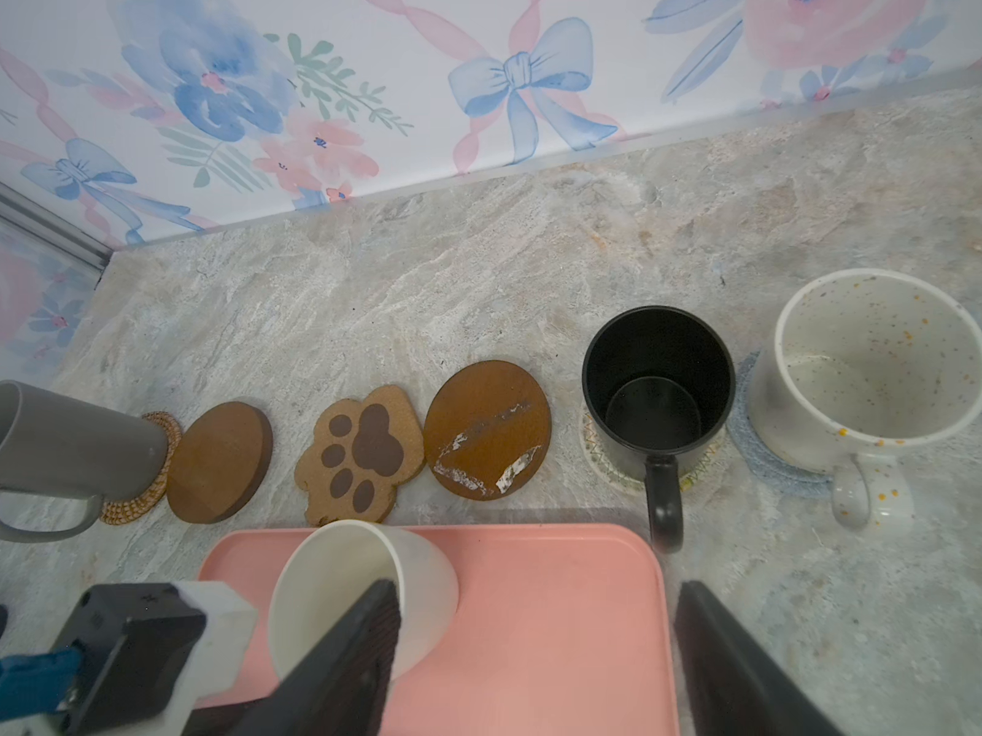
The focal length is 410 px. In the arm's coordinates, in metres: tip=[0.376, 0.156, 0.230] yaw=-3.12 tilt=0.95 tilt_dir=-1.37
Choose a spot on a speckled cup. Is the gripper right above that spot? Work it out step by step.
Speckled cup: pixel (871, 375)
Where the gripper would land: (620, 596)
Error right in the image ~ 0.179 m
Error up in the image ~ 0.124 m
Image right, in the arm's axes = (cos(yaw), sin(yaw)) = (cos(-3.12), sin(-3.12)) = (-1.000, -0.022)
Image up, in the arm's axes = (-sin(yaw), cos(yaw)) = (0.022, -1.000)
Move = error right * image right + error up * image up = 0.179 * (-1.000, -0.022) + 0.124 * (0.022, -1.000) = (-0.176, -0.128) m
Goal = tip + move = (0.376, 0.156) + (-0.176, -0.128) = (0.200, 0.028) m
Distance to move = sqrt((-0.176)**2 + (-0.128)**2) = 0.218 m
Lined up (within 0.02 m)? 0.218 >= 0.02, so no
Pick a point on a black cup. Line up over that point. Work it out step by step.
Black cup: pixel (657, 396)
Where the gripper would land: (620, 596)
Error right in the image ~ 0.040 m
Error up in the image ~ 0.128 m
Image right, in the arm's axes = (cos(yaw), sin(yaw)) = (cos(-3.12), sin(-3.12)) = (-1.000, -0.022)
Image up, in the arm's axes = (-sin(yaw), cos(yaw)) = (0.022, -1.000)
Move = error right * image right + error up * image up = 0.040 * (-1.000, -0.022) + 0.128 * (0.022, -1.000) = (-0.037, -0.129) m
Goal = tip + move = (0.376, 0.156) + (-0.037, -0.129) = (0.339, 0.027) m
Distance to move = sqrt((-0.037)**2 + (-0.129)**2) = 0.134 m
Lined up before moving (within 0.02 m)? 0.134 >= 0.02, so no
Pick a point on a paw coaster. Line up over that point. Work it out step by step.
Paw coaster: pixel (361, 456)
Where the gripper would land: (620, 596)
Error right in the image ~ -0.224 m
Error up in the image ~ 0.105 m
Image right, in the arm's axes = (cos(yaw), sin(yaw)) = (cos(-3.12), sin(-3.12)) = (-1.000, -0.022)
Image up, in the arm's axes = (-sin(yaw), cos(yaw)) = (0.022, -1.000)
Move = error right * image right + error up * image up = -0.224 * (-1.000, -0.022) + 0.105 * (0.022, -1.000) = (0.226, -0.100) m
Goal = tip + move = (0.376, 0.156) + (0.226, -0.100) = (0.602, 0.056) m
Distance to move = sqrt(0.226**2 + (-0.100)**2) = 0.247 m
Lined up before moving (within 0.02 m)? 0.247 >= 0.02, so no
